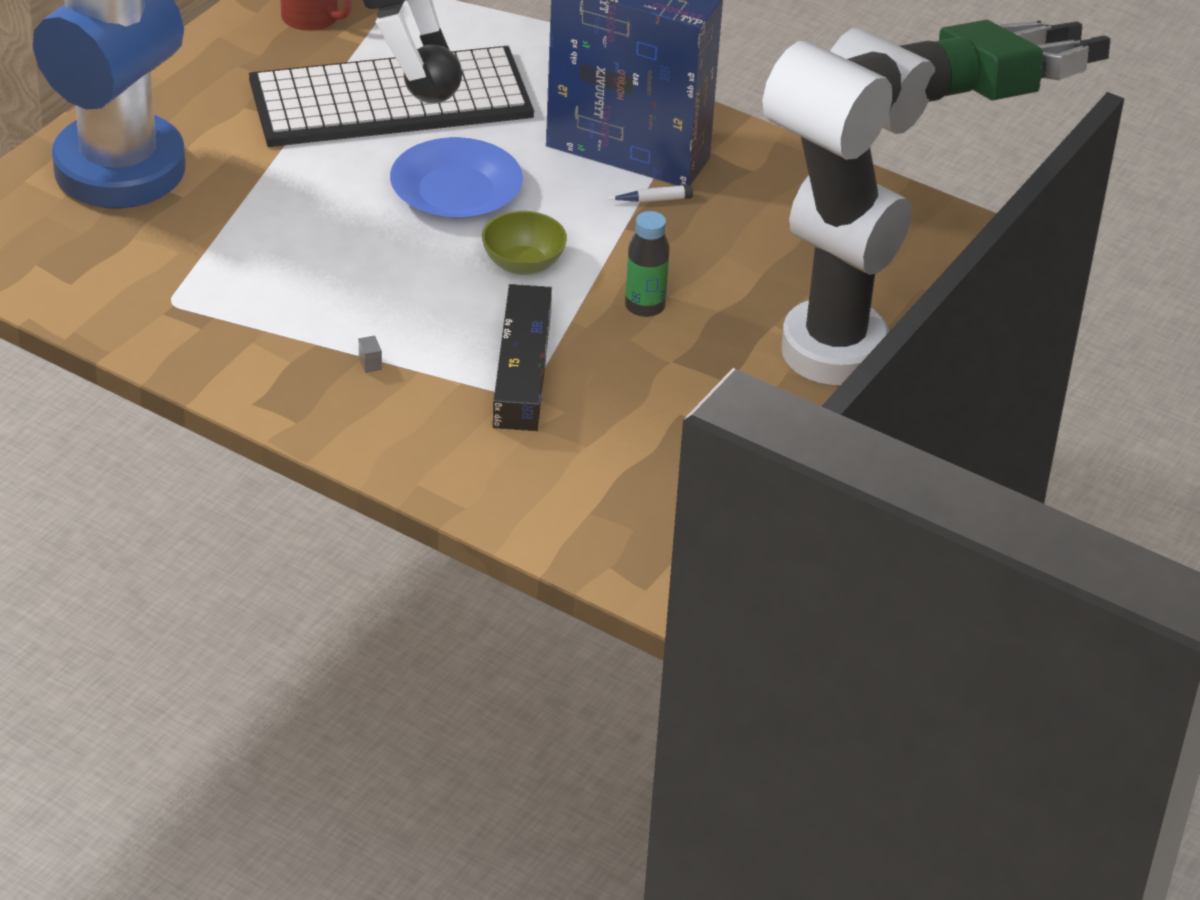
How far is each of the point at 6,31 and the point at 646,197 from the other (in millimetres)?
1316

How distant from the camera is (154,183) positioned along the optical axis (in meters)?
3.083

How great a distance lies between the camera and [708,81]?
3104mm

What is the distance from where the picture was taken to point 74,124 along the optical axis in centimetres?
314.0

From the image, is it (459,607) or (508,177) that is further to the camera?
(459,607)

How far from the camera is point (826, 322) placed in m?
2.897

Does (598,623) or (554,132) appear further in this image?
(554,132)

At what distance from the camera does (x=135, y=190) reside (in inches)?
121.07

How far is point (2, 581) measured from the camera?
3693 mm

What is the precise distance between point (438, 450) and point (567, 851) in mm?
754

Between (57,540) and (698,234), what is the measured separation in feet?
3.601

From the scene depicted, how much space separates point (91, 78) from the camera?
298.3 centimetres

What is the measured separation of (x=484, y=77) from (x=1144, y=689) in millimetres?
1654

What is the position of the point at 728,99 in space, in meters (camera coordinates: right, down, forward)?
(0.202, -0.552, 4.553)

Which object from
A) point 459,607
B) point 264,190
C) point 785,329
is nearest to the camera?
point 785,329

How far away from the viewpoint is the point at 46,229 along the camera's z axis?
3058mm

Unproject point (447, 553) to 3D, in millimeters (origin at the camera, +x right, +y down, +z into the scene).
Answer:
(-145, 99, 2754)
